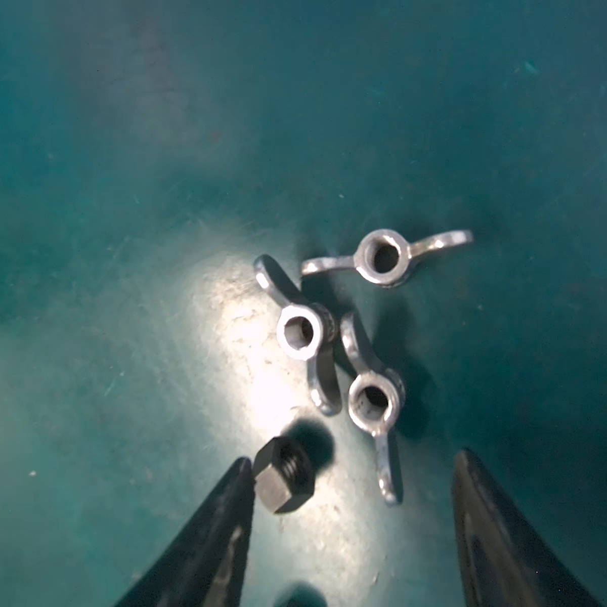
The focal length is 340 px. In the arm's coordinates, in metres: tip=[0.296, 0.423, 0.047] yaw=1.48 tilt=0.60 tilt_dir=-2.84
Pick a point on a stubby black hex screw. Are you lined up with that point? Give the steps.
Stubby black hex screw: pixel (285, 481)
Going straight down, the gripper lands at: (361, 446)
Error right in the picture ≈ -0.022 m
Error up in the picture ≈ -0.007 m
Picture right, in the arm's axes = (cos(yaw), sin(yaw)) = (cos(1.48), sin(1.48)) = (0.091, 0.996)
Picture up, in the arm's axes = (-sin(yaw), cos(yaw)) = (-0.996, 0.091)
Move = error right · picture right + error up · picture up = -0.022 · (0.091, 0.996) + (-0.007) · (-0.996, 0.091) = (0.005, -0.023) m
New position = tip + move = (0.296, 0.423) + (0.005, -0.023) = (0.301, 0.400) m
Distance to move = √(0.005² + (-0.023)²) = 0.024 m
Lined up (within 0.02 m)? 0.024 ≥ 0.02, so no
